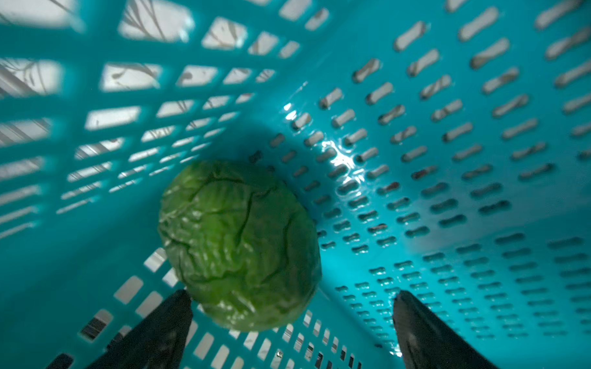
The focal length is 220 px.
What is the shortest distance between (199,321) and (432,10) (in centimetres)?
16.3

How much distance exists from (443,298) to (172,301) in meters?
0.148

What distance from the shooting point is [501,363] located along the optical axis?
0.151 meters

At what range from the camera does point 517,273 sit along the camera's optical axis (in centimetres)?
11.2

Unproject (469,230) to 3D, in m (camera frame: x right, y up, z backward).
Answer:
(0.084, -0.020, -0.106)

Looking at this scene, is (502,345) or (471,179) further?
(502,345)

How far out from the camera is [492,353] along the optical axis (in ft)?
0.494

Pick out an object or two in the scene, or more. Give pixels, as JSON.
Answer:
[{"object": "bumpy light-green fruit", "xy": [240, 242]}]

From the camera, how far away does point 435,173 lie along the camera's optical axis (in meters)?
0.096

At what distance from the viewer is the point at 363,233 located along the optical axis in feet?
0.413

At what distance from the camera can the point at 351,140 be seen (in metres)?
0.098

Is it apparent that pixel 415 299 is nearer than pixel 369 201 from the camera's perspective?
Yes

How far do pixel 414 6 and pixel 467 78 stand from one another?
2.9 cm

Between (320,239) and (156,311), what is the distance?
0.090 metres

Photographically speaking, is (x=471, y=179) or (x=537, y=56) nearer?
(x=537, y=56)

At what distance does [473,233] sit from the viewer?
4.18 inches

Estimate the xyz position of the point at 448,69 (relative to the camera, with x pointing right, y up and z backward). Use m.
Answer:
(0.052, 0.037, -0.074)

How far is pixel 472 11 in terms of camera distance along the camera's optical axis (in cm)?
6.4
